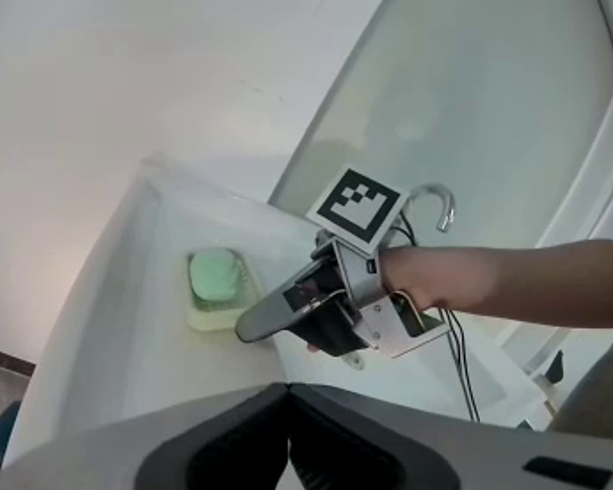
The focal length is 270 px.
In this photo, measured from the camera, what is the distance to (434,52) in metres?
0.638

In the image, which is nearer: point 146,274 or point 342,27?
point 146,274

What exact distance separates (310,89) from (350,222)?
0.368m

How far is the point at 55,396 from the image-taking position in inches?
3.82

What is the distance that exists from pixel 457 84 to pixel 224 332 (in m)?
0.915

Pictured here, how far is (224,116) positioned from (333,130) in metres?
0.318

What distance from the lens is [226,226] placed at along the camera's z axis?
0.480m

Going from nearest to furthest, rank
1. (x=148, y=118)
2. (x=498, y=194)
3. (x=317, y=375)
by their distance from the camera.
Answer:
(x=148, y=118), (x=317, y=375), (x=498, y=194)

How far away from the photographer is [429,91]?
69.0 centimetres

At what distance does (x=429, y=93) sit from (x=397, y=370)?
761mm

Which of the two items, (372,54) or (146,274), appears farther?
(372,54)

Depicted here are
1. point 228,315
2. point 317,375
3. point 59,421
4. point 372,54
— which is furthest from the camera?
point 372,54

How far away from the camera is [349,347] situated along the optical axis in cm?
25.4

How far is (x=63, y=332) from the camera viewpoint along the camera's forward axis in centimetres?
13.1

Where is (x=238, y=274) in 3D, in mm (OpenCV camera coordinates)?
(-81, 35, 314)

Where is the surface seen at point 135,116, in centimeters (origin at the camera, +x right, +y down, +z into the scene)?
(-29.1, -22.7, 38.8)

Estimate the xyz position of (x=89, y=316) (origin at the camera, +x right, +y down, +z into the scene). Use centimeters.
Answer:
(-15.5, 5.1, 15.4)

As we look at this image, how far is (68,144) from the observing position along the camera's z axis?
1.190 feet

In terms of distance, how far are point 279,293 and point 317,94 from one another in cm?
40.5

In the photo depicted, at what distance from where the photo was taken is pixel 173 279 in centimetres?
28.2

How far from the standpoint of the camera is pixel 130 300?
0.212m

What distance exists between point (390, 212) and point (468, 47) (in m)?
0.848

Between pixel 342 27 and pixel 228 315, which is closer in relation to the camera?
pixel 228 315
